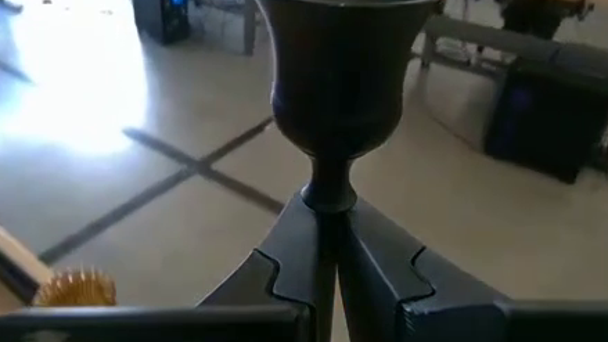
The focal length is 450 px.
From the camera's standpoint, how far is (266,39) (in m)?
3.636

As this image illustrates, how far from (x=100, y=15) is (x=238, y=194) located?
9.259 feet

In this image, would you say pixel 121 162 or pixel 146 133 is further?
pixel 146 133

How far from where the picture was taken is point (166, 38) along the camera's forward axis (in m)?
3.359

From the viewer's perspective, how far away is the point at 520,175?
233.7 centimetres

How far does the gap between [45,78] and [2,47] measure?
0.707 meters

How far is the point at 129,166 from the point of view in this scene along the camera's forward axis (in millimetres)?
2117

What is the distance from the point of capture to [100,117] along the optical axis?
246.6 centimetres

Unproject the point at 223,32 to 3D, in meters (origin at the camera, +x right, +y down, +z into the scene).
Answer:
(-0.632, -1.089, 3.449)

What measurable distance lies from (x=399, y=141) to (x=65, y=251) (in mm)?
1715

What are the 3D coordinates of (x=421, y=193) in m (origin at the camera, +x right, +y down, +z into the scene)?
(0.555, 0.102, 2.151)

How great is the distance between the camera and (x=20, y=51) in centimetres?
311.1

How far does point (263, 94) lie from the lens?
2842mm

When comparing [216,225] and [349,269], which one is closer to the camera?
[349,269]

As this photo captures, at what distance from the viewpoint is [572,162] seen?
224.0 cm

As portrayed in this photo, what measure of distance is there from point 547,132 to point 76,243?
7.144ft

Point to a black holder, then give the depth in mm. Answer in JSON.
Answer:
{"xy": [338, 58], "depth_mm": 77}

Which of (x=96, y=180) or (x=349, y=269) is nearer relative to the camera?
(x=349, y=269)
